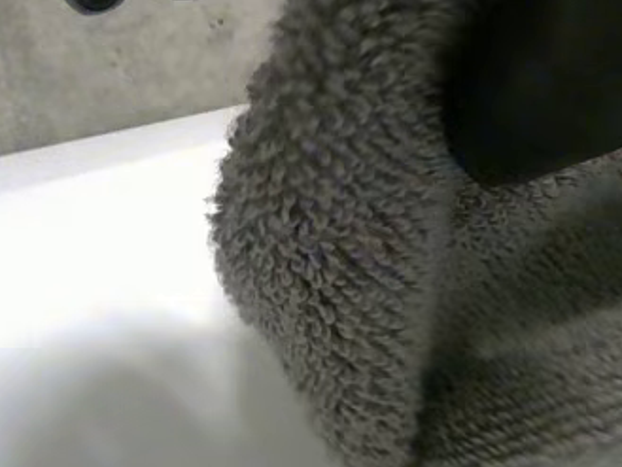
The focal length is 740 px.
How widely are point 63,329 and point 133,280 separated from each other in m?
0.036

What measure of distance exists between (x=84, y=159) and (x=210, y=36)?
0.193m

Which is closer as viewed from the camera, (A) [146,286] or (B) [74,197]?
(A) [146,286]

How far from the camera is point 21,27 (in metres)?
0.595

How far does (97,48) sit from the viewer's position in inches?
24.69

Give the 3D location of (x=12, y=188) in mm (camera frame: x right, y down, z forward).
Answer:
(-185, -29, 490)

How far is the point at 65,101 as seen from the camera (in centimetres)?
62.4

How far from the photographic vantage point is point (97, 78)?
24.88 inches

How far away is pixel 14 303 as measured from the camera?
283mm

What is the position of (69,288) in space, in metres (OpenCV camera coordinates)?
(-0.088, 0.020, 0.286)

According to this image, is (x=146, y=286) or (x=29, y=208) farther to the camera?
(x=29, y=208)

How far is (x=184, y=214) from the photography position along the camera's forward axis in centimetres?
35.2

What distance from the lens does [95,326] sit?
251 millimetres

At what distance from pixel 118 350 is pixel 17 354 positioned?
1.37 inches

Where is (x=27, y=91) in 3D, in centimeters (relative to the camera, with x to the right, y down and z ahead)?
(-22.0, -11.2, 60.7)

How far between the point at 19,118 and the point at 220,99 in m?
0.170

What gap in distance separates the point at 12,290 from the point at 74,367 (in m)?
0.084

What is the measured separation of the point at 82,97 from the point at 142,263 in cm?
37.3

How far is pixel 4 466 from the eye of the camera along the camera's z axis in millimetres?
184

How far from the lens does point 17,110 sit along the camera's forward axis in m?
0.607
